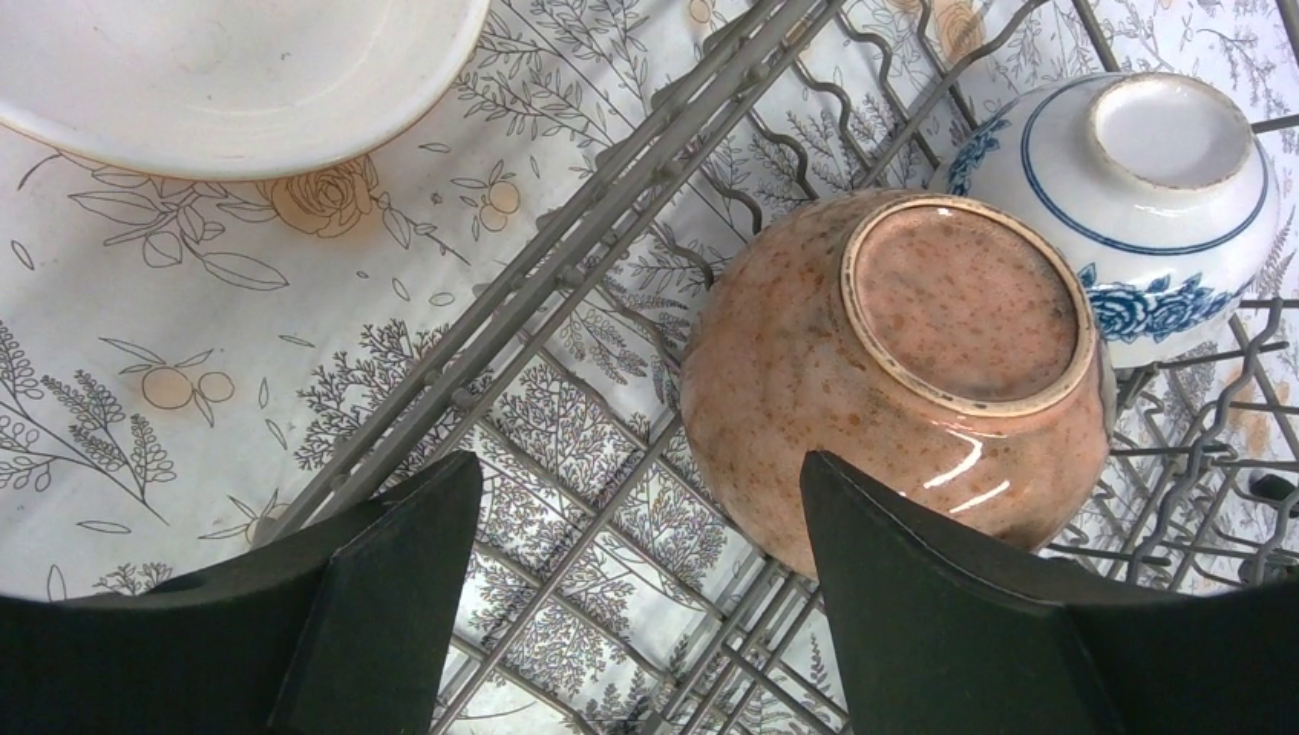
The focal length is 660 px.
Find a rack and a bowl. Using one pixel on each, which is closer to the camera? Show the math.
Rack: at (1152, 539), depth: about 37.5 cm
Bowl: at (1120, 160), depth: about 20.6 cm
Compare the depths: 20.6 < 37.5
Answer: bowl
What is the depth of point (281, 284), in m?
0.18
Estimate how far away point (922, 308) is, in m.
0.16
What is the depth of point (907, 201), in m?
0.17
